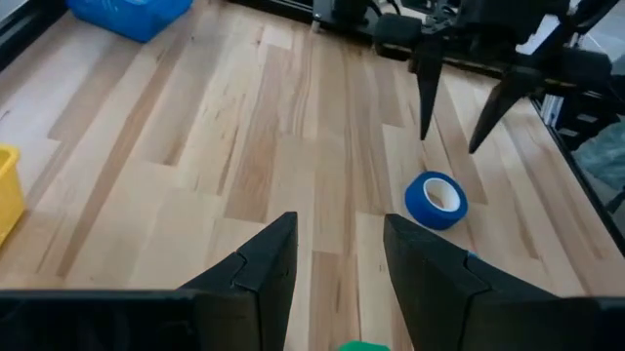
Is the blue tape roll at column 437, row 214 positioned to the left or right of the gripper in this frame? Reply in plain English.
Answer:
The answer is right.
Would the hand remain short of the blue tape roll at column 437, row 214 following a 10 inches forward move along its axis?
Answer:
no
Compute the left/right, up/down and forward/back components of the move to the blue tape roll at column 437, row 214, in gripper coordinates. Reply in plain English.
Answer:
Go 4.5 inches right, 3.5 inches down and 7.6 inches forward.
